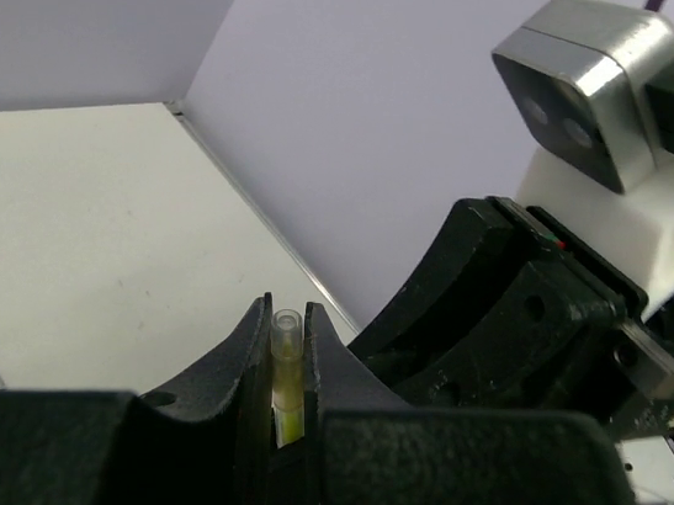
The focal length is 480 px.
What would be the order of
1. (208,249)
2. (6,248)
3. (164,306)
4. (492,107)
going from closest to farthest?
(6,248)
(164,306)
(492,107)
(208,249)

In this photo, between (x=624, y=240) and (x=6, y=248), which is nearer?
(x=624, y=240)

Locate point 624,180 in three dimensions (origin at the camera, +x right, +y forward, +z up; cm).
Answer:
(7.1, 12.3, 1.8)

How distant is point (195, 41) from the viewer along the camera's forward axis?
2.634 ft

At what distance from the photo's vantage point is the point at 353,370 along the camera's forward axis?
0.092 m

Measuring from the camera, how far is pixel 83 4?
23.63 inches

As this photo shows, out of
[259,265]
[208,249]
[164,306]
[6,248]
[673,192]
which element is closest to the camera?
[673,192]

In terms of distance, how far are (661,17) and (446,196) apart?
0.615 m

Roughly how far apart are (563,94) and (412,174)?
622 mm

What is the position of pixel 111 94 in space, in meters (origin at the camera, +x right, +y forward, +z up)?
(-0.366, 0.763, 0.257)

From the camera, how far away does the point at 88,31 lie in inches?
25.14

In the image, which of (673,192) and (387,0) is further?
(387,0)

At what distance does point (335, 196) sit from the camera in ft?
2.642

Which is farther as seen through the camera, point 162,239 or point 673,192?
point 162,239

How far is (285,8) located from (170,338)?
0.533 m

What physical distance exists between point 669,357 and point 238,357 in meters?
0.101

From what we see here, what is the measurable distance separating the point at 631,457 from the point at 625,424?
36.9 centimetres

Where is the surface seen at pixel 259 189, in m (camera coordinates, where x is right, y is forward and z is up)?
(-0.143, 0.881, 0.116)

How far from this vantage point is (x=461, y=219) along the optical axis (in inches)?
6.02

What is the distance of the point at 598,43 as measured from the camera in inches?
4.37

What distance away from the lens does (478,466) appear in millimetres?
32

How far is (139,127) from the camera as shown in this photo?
777 millimetres
